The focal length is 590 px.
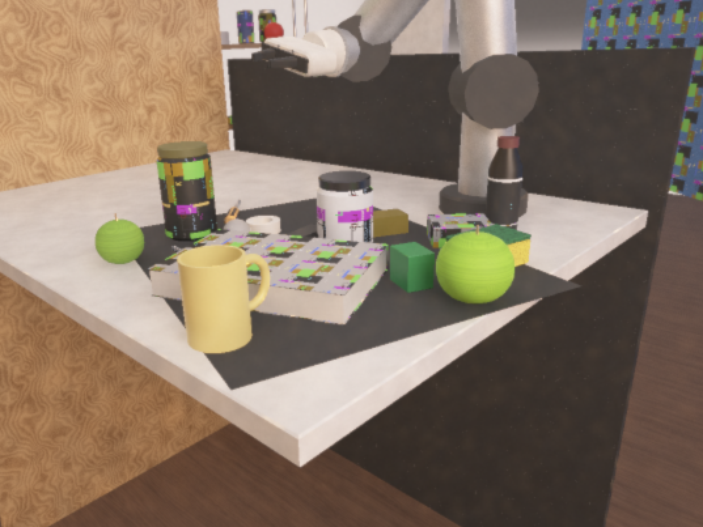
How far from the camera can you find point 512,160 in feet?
2.821

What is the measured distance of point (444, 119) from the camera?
1.249 meters

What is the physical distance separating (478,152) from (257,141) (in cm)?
86.3

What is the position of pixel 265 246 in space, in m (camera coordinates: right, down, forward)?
(-0.113, -0.022, 0.752)

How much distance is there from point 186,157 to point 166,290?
0.248m

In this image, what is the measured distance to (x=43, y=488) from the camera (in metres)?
1.472

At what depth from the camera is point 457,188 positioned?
102.5cm

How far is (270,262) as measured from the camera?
0.697 metres

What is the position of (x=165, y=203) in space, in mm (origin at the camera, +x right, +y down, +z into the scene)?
(-283, -92, 870)

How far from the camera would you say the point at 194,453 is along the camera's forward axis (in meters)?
1.799

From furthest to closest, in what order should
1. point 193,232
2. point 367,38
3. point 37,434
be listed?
point 37,434, point 367,38, point 193,232

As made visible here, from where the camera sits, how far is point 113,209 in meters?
1.074

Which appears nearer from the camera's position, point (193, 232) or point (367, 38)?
point (193, 232)

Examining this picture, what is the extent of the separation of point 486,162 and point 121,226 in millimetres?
565

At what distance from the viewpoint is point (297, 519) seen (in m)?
1.552

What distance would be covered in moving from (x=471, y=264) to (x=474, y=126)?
391 millimetres

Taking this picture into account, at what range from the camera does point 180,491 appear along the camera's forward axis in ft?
5.388

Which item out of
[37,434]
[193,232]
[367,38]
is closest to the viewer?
[193,232]

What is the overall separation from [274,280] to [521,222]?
1.561 ft

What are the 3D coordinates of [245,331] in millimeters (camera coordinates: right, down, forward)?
(-106, 67, 573)

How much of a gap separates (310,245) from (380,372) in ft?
0.880
